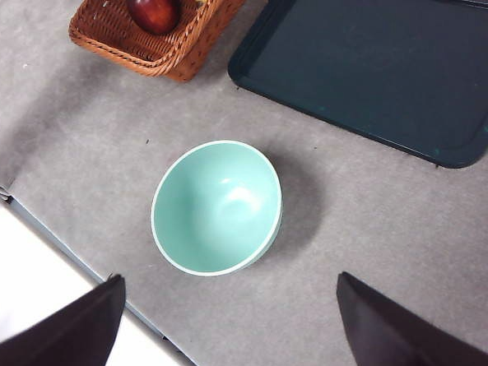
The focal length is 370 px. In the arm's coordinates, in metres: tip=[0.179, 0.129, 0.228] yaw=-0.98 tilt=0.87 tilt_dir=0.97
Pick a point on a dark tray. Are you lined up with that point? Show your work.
Dark tray: at (390, 70)
Spot straight below the gripper: (334, 332)
Gap right in the picture ≈ 0.077 m
Gap up in the picture ≈ 0.229 m
Picture right, in the arm's axes = (cos(yaw), sin(yaw)) = (cos(-0.98), sin(-0.98)) = (0.557, -0.830)
Picture up, in the arm's axes = (-sin(yaw), cos(yaw)) = (0.830, 0.557)
Move = gap right × picture right + gap up × picture up = 0.077 × (0.557, -0.830) + 0.229 × (0.830, 0.557) = (0.233, 0.064) m
Target = tip + move = (0.179, 0.129) + (0.233, 0.064) = (0.412, 0.193) m
Distance to move = √(0.233² + 0.064²) = 0.242 m
Lined up (within 0.02 m)? 0.242 ≥ 0.02, so no
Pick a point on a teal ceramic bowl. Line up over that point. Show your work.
Teal ceramic bowl: at (216, 207)
Spot straight below the gripper: (334, 332)
Gap right in the picture ≈ -0.103 m
Gap up in the picture ≈ 0.118 m
Picture right, in the arm's axes = (cos(yaw), sin(yaw)) = (cos(-0.98), sin(-0.98)) = (0.557, -0.830)
Picture up, in the arm's axes = (-sin(yaw), cos(yaw)) = (0.830, 0.557)
Move = gap right × picture right + gap up × picture up = -0.103 × (0.557, -0.830) + 0.118 × (0.830, 0.557) = (0.041, 0.151) m
Target = tip + move = (0.179, 0.129) + (0.041, 0.151) = (0.220, 0.280) m
Distance to move = √(0.041² + 0.151²) = 0.156 m
Lined up already (within 0.02 m)? 0.156 ≥ 0.02, so no
